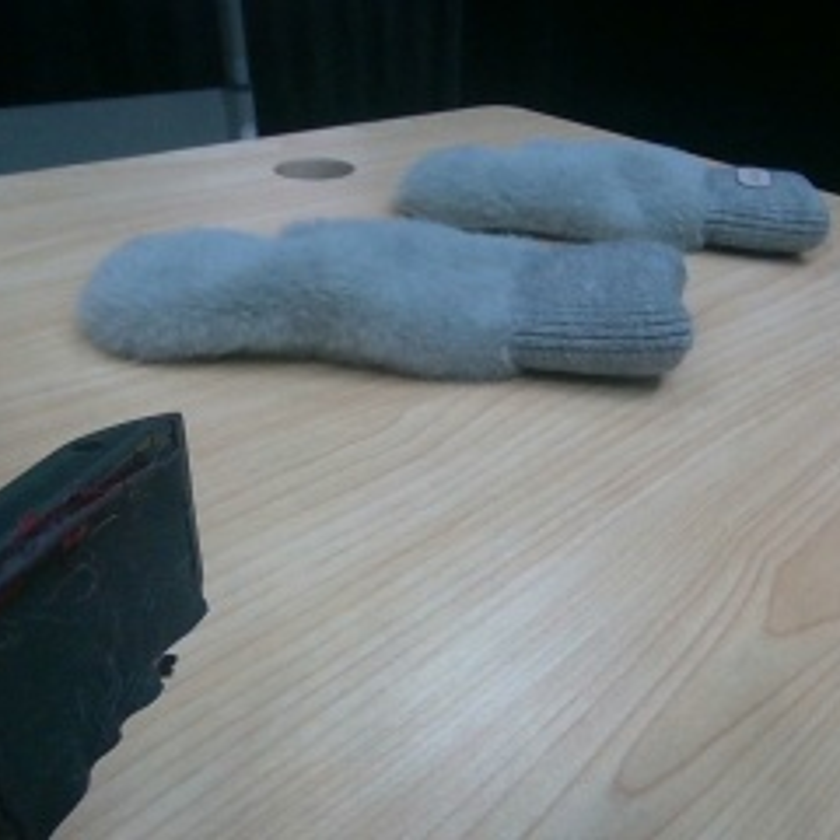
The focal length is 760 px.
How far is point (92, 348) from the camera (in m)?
0.278
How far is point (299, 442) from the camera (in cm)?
23.6
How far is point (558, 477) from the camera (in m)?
0.229
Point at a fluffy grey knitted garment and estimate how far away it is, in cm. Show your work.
Pixel: (418, 299)
Endpoints: (94, 279), (688, 315)
Apparent span = √((688 - 94)² + (315 - 279)²) = 595 px
Actual span ≈ 21.1 cm
Depth = focal length × actual span / apparent span = 760 × 21.1 / 595 = 27.0 cm
